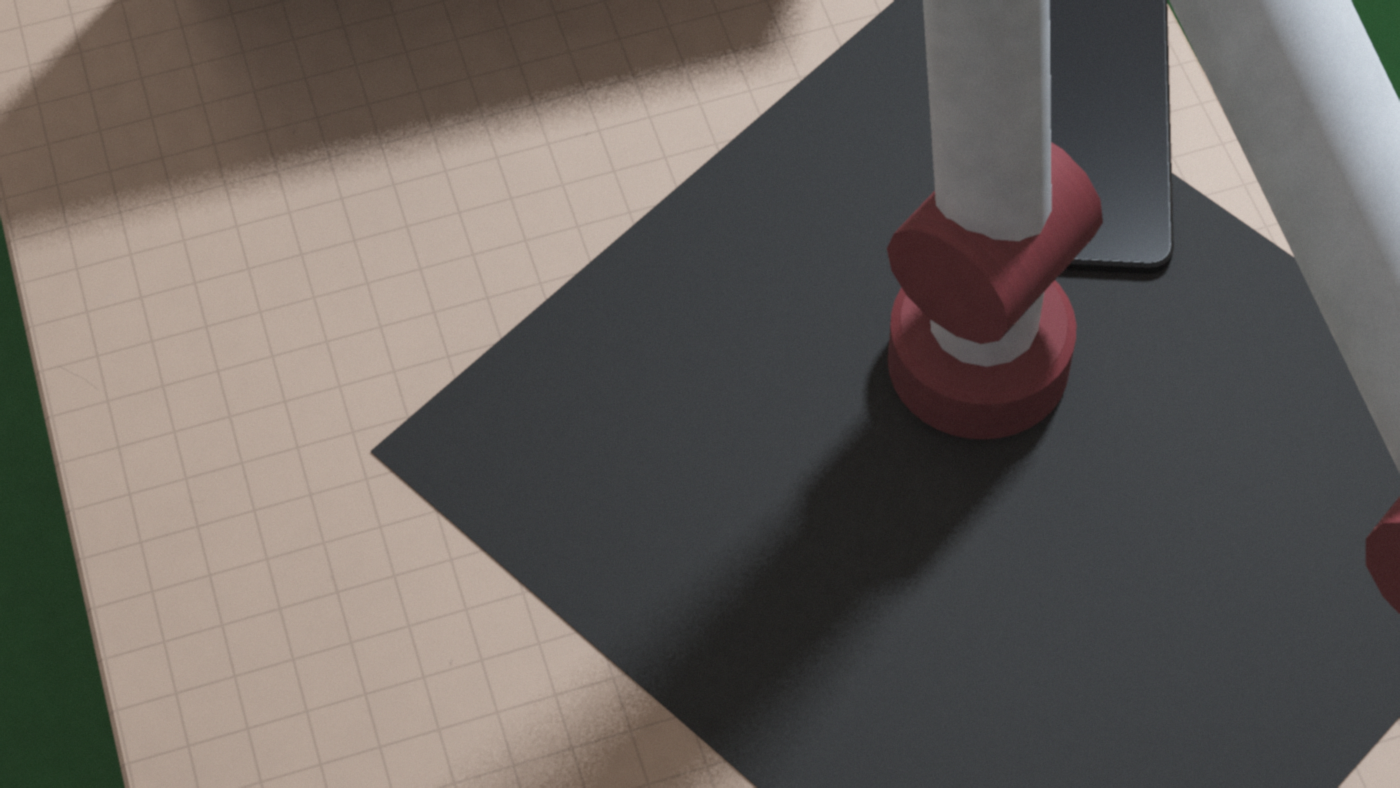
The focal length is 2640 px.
distance camera point (982, 414)
A rough figure will do.

About 106 cm.

For the log: distance between point (1105, 182) and point (965, 423)? A rough figure will do.

That's roughly 14 cm.

Could you estimate how far point (158, 609) is from the camera? A rough figure will do.

About 105 cm.

